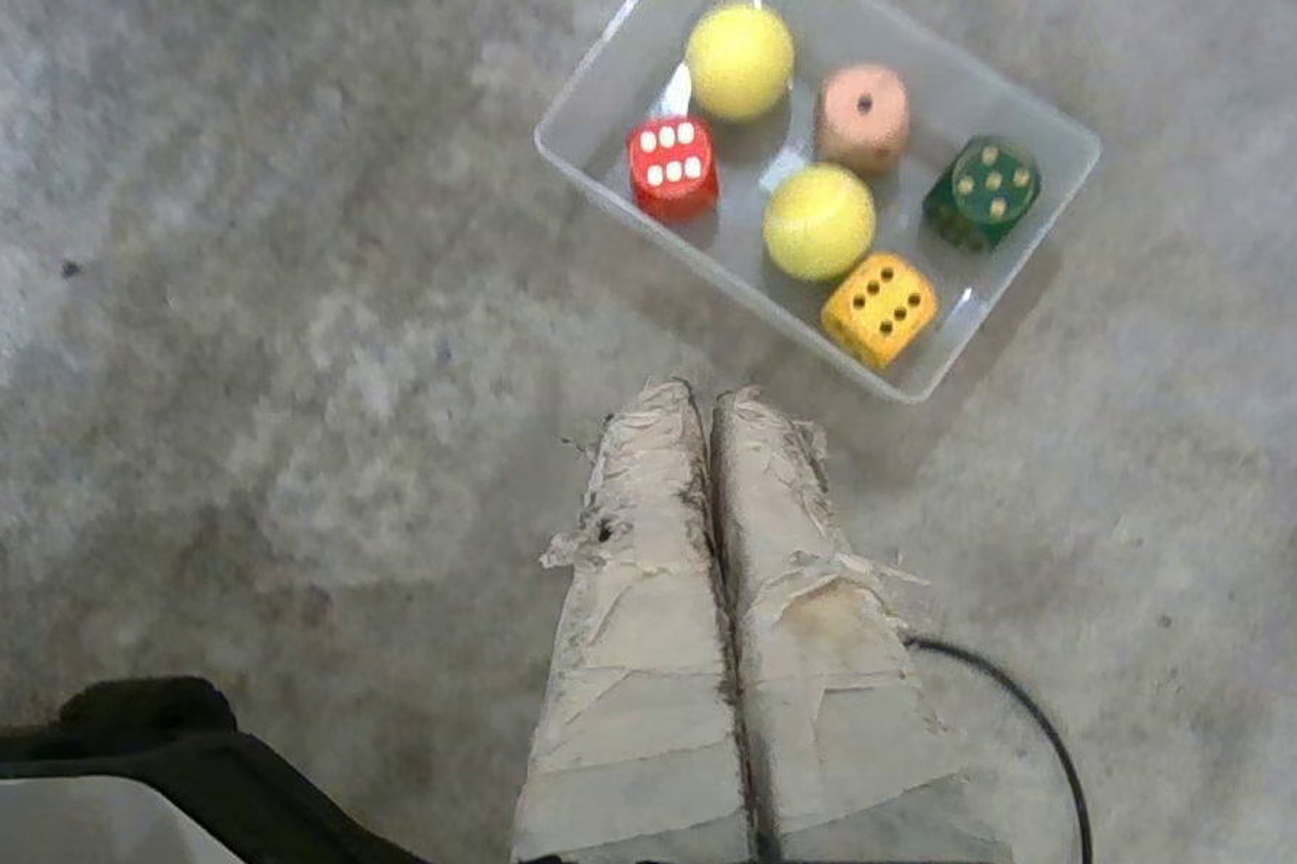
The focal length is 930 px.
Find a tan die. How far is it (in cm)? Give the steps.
Pixel: (861, 118)
Endpoints: (864, 64), (864, 177)
Apparent span = 177 - 64 = 113 px
Actual span ≈ 6.1 cm
Depth = focal length × actual span / apparent span = 930 × 6.1 / 113 = 50.2 cm
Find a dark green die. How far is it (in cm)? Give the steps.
Pixel: (981, 193)
Endpoints: (949, 166), (1019, 222)
Apparent span = √((1019 - 949)² + (222 - 166)²) = 90 px
Actual span ≈ 5.0 cm
Depth = focal length × actual span / apparent span = 930 × 5.0 / 90 = 51.7 cm
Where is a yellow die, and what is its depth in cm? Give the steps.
Pixel: (880, 306)
Endpoints: (841, 347), (917, 272)
Apparent span = √((917 - 841)² + (347 - 272)²) = 107 px
Actual span ≈ 5.8 cm
Depth = focal length × actual span / apparent span = 930 × 5.8 / 107 = 50.4 cm
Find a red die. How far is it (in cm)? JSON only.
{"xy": [671, 165], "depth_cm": 52.8}
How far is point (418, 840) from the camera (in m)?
0.574
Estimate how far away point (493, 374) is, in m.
0.583
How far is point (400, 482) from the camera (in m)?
0.585
